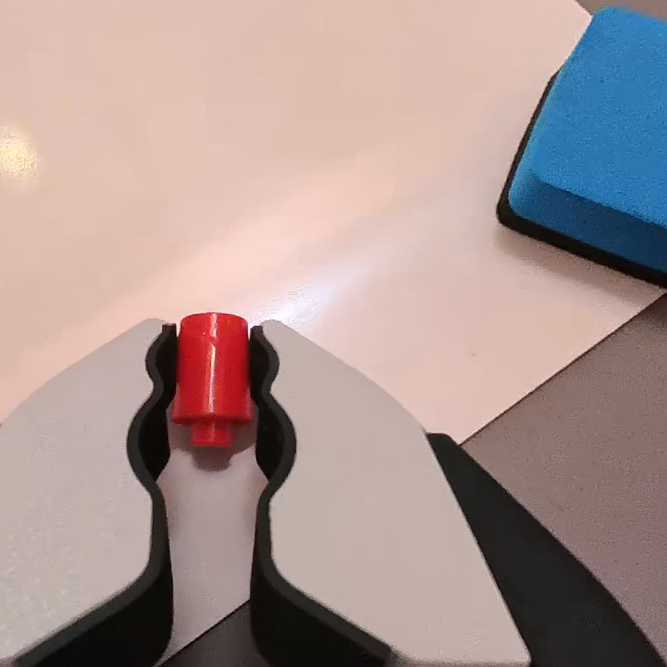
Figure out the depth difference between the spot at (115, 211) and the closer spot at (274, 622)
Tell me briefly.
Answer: By about 3.2 inches.
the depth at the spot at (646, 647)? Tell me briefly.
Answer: Looks like 2.8 inches.
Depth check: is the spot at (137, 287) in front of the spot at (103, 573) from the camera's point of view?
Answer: nope
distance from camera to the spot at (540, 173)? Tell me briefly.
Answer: It's roughly 5.8 inches from the lens.
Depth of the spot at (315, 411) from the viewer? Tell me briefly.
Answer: Around 3.9 inches.
